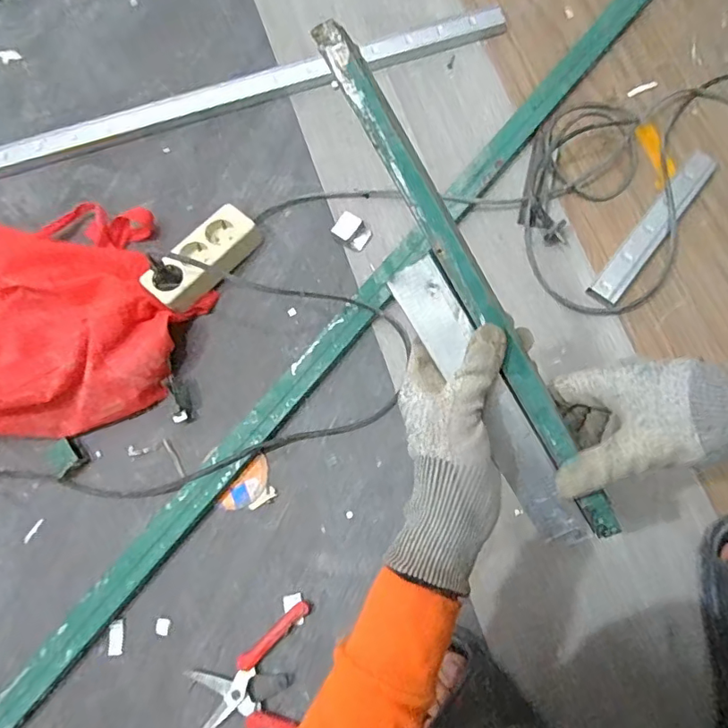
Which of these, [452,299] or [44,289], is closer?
[452,299]

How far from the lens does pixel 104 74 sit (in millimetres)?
869

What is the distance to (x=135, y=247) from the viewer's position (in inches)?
30.13

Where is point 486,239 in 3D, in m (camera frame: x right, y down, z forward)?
(0.176, -0.174, 0.702)

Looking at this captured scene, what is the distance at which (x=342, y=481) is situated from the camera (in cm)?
63.4

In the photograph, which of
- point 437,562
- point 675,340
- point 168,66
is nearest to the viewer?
point 437,562

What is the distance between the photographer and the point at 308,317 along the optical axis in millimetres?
702

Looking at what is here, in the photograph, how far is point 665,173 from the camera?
663mm

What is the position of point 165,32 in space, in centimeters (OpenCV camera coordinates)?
(-30.4, -52.4, 86.4)

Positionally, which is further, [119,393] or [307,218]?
[307,218]

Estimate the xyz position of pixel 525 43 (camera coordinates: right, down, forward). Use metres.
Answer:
(0.255, -0.496, 0.769)

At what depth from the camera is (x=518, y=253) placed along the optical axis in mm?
683

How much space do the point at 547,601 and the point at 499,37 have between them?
80.8 centimetres

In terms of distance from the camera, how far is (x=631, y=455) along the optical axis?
309 mm

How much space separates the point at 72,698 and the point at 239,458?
0.32 m

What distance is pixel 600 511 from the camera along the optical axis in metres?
0.35

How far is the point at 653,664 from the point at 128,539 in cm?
61.9

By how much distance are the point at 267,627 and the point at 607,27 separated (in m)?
0.94

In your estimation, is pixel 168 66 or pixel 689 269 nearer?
pixel 689 269

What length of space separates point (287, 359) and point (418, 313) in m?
0.37

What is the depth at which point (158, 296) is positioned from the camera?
2.241ft

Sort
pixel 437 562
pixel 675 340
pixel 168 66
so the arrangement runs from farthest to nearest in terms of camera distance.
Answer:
pixel 168 66 → pixel 675 340 → pixel 437 562

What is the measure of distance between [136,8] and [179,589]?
88.9cm
